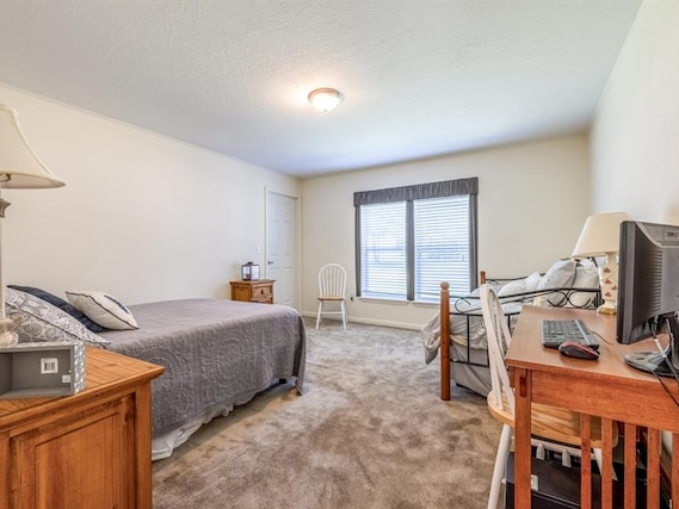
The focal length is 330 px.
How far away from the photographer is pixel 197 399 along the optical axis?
1.90 m

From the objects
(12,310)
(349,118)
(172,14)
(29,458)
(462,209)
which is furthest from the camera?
(462,209)

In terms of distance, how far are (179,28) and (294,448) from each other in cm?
246

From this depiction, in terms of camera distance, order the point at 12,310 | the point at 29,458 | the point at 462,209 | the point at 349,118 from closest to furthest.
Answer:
the point at 29,458, the point at 12,310, the point at 349,118, the point at 462,209

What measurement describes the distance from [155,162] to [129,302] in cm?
145

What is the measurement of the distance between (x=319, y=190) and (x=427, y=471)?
4.37 m

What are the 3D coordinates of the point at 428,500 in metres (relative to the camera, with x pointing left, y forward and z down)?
(-0.39, 1.45, 1.08)

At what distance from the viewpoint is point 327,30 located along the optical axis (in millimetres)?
1856

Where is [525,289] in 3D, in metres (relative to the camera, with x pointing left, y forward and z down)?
(-1.64, 2.92, 0.30)

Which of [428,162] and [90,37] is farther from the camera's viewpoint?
[428,162]

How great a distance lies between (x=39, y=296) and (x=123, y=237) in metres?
1.06

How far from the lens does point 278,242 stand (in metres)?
5.08

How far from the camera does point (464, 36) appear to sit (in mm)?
1938

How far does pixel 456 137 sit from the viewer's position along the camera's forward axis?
3.65m

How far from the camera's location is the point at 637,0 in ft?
5.56

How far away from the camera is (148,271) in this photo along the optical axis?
10.8 feet

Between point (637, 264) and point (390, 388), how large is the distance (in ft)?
6.94

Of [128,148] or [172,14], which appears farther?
[128,148]

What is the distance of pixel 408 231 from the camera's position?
4666mm

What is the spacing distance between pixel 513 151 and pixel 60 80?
4435 millimetres

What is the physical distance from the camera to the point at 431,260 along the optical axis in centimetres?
455

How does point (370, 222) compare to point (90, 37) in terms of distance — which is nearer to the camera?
point (90, 37)

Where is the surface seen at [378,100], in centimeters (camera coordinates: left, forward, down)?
(-33, 274, -129)
